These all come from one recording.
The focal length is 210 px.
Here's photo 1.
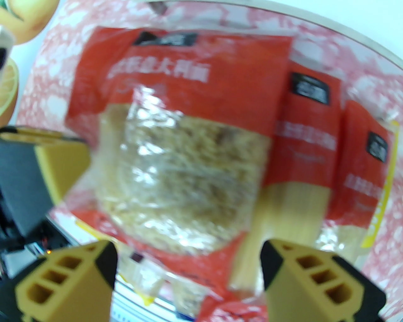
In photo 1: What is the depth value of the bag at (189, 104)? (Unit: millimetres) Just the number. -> 133
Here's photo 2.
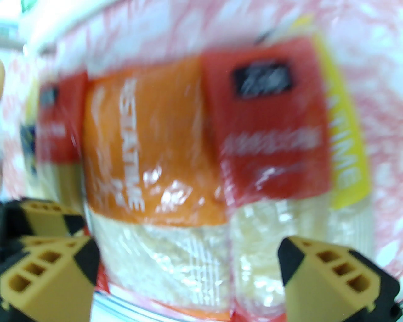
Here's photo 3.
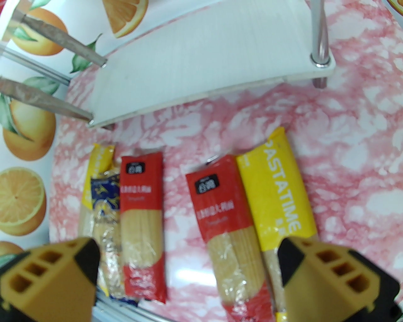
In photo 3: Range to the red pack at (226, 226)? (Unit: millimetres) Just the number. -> 261
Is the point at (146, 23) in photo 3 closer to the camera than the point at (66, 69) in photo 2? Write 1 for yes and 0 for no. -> 0
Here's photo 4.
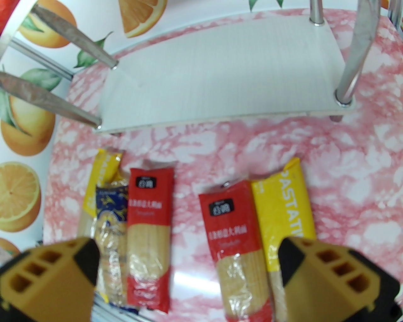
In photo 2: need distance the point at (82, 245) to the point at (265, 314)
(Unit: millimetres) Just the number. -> 166
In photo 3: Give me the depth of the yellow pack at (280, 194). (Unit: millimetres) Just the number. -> 243
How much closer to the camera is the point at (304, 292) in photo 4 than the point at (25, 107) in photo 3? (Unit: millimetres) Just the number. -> 571
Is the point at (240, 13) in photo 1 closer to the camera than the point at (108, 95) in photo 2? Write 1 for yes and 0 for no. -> 0
